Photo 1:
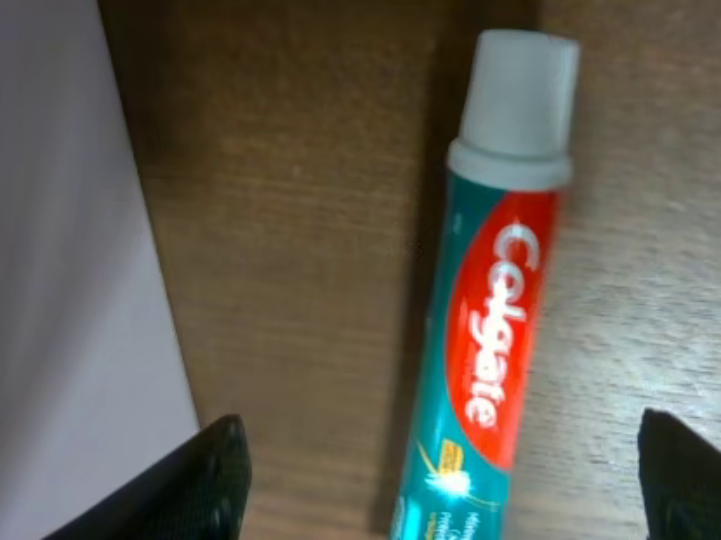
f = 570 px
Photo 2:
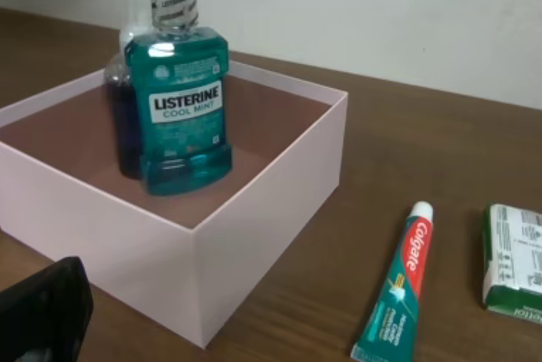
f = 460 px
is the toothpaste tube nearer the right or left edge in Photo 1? right
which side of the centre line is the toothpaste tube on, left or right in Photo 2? right
